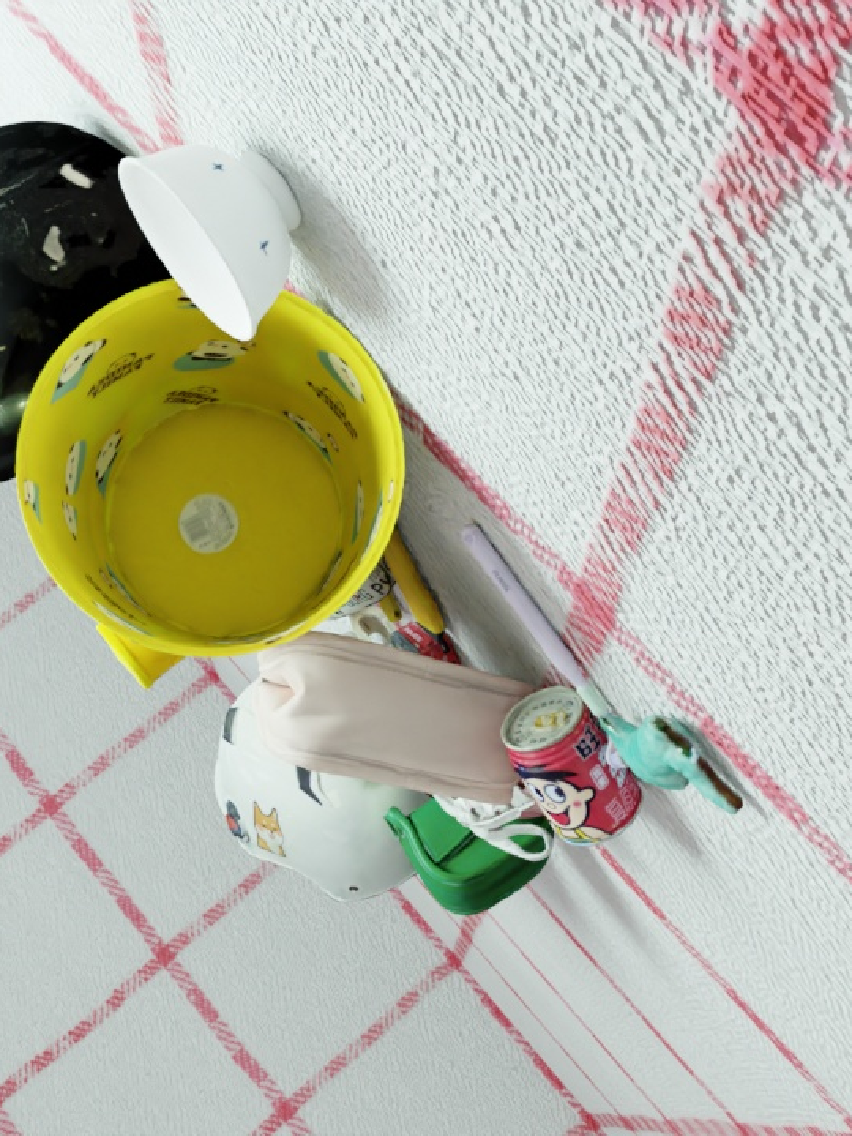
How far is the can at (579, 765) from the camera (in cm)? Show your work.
Opposite edges: (524, 697), (616, 834)
True size parallel to the image plane ~ 11.1 cm
Apparent size = sqrt((616 - 524)**2 + (834 - 697)**2) = 165 px
Focal length ~ 1450 px
Distance = focal length * true size / apparent size = 1450 * 11.1 / 165 = 97.5 cm
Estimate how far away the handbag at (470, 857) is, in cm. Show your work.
Opposite edges: (385, 814), (554, 841)
True size parallel to the image plane ~ 15.2 cm
Apparent size = sqrt((554 - 385)**2 + (841 - 814)**2) = 171 px
Distance = focal length * true size / apparent size = 1450 * 15.2 / 171 = 128.9 cm
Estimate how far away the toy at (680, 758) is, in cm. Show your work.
Opposite edges: (600, 719), (742, 806)
True size parallel to the image plane ~ 9.9 cm
Apparent size = sqrt((742 - 600)**2 + (806 - 719)**2) = 167 px
Distance = focal length * true size / apparent size = 1450 * 9.9 / 167 = 86.0 cm
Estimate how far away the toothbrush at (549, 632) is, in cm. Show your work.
Opposite edges: (463, 526), (612, 731)
True size parallel to the image plane ~ 16.2 cm
Apparent size = sqrt((612 - 463)**2 + (731 - 526)**2) = 253 px
Distance = focal length * true size / apparent size = 1450 * 16.2 / 253 = 92.8 cm
